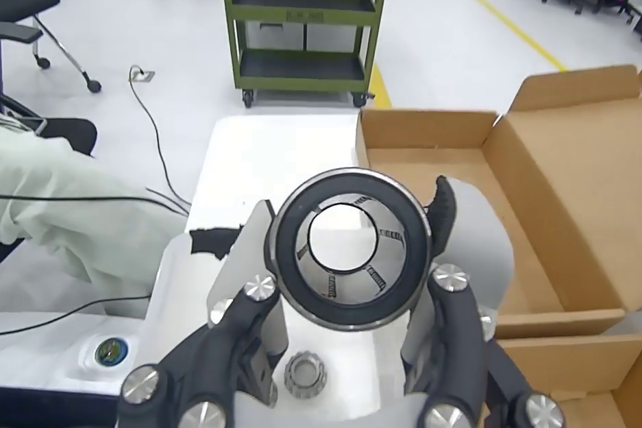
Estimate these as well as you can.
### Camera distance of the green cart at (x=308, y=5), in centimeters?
140.7 cm

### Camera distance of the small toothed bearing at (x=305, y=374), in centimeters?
29.1 cm

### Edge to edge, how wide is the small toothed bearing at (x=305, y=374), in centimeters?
3.8 cm

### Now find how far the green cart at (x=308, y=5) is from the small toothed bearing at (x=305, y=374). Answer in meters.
1.510 m

